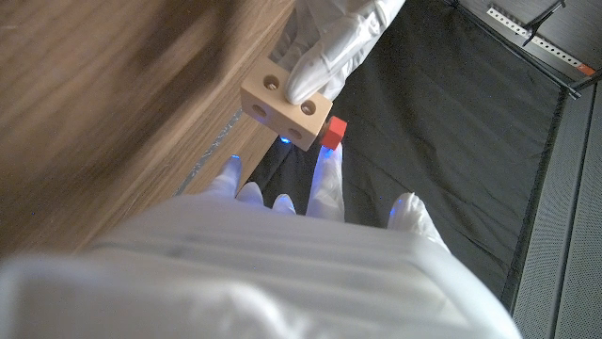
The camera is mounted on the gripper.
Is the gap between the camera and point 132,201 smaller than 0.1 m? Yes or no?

no

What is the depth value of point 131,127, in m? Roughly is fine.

About 0.19 m.

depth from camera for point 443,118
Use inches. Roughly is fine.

Its depth is about 28 in.

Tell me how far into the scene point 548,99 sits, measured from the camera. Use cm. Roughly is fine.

That's 80 cm.

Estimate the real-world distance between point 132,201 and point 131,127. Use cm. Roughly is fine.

About 9 cm apart.

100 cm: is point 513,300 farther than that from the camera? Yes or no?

no

